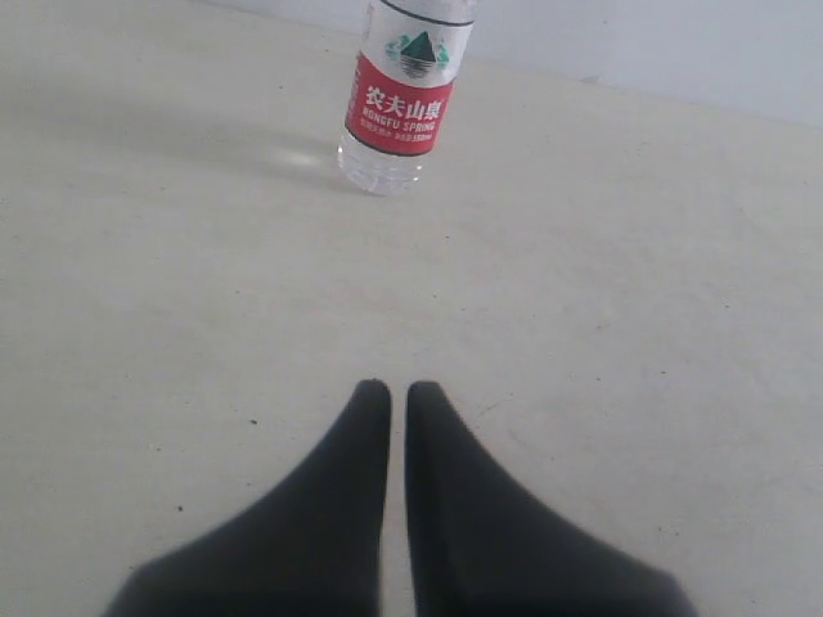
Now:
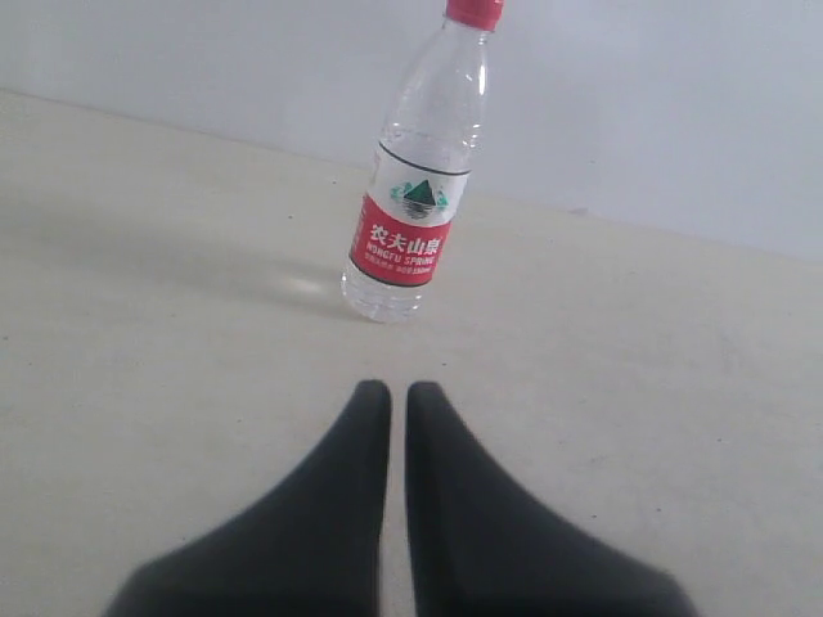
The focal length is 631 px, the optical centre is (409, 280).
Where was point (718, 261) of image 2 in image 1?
[735, 132]
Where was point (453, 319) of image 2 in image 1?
[456, 192]
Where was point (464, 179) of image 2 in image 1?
[468, 31]
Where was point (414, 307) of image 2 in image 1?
[415, 179]
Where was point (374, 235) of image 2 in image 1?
[370, 99]
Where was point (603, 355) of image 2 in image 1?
[612, 227]
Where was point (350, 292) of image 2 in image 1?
[347, 164]
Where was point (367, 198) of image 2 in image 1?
[361, 57]
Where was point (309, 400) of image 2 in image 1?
[307, 273]
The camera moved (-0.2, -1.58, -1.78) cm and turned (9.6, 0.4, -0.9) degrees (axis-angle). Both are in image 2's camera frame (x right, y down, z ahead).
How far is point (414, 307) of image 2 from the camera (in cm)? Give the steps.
Same point in image 1: (415, 179)
Lens distortion: small
Corrected for the turn = (415, 179) rotated by (-9.6, -0.4, 0.9) degrees = (411, 286)
Parallax in y = 286 - 307 = -21 px
Pixels from centre = 286 - 280 = 6 px
Depth = (focal length · move down - pixels from centre · move ahead) / parallax = (631 · (-1.58) - 6 · (-1.78)) / (-21) = (-996.98 - (-10.68)) / (-21) = -986.3 / (-21) = 47.0 cm
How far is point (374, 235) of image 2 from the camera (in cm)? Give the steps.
Same point in image 1: (370, 99)
Lens distortion: small
Corrected for the turn = (370, 99) rotated by (-9.6, -0.4, 0.9) degrees = (369, 209)
Parallax in y = 209 - 235 = -26 px
Pixels from centre = 209 - 280 = -71 px
Depth = (focal length · move down - pixels from centre · move ahead) / parallax = (631 · (-1.58) - (-71) · (-1.78)) / (-26) = (-996.98 - 126.38) / (-26) = -1123.36 / (-26) = 43.2 cm
